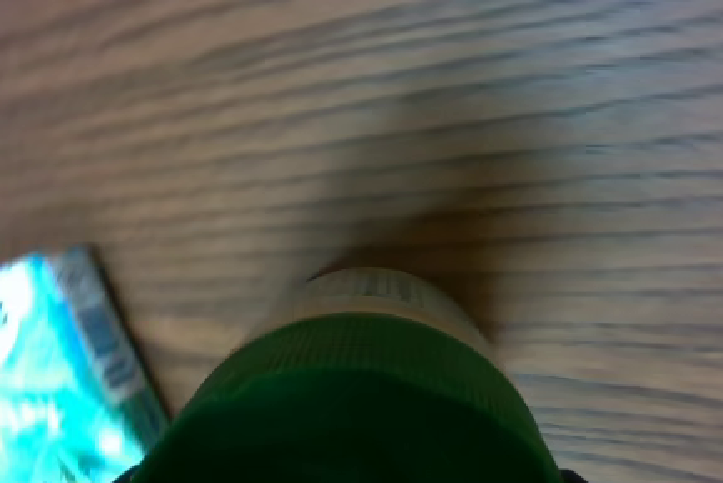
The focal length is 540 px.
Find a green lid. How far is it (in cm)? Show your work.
Pixel: (348, 478)
Edge pixels: (149, 457), (550, 457)
Span in the image = 550 - 149 = 401 px
Real span ≈ 5.0 cm
Distance from the camera = focal length × real span / span in the image = 540 × 5.0 / 401 = 6.7 cm
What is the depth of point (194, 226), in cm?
16.2
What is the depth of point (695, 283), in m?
0.136
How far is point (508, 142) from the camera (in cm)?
13.8
